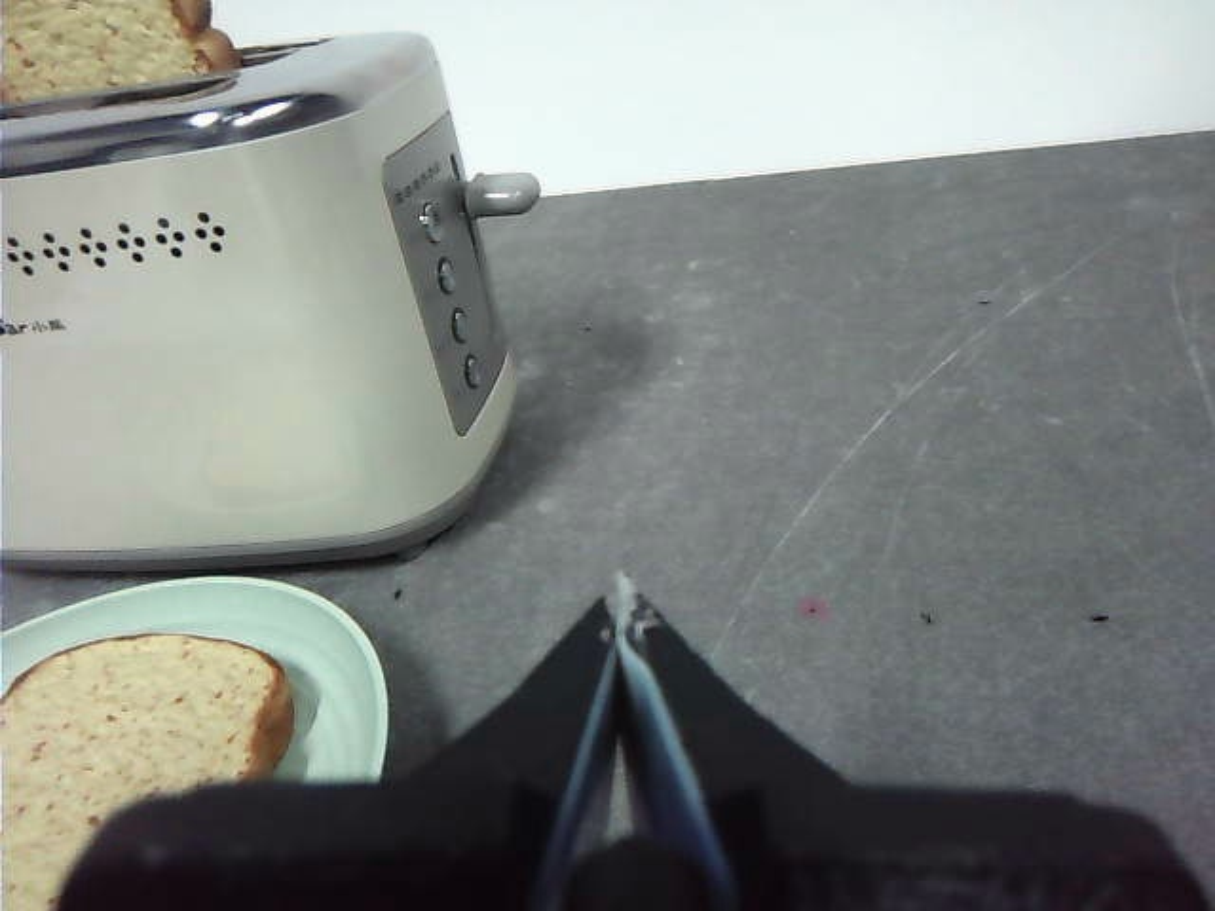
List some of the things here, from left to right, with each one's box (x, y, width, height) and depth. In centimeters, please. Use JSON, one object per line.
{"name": "bread slice", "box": [0, 634, 294, 277], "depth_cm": 27.1}
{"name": "white toaster", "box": [0, 34, 539, 535], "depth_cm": 28.6}
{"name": "bread slice", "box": [0, 0, 239, 102], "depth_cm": 34.1}
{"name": "light green plate", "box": [2, 577, 385, 205], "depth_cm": 29.3}

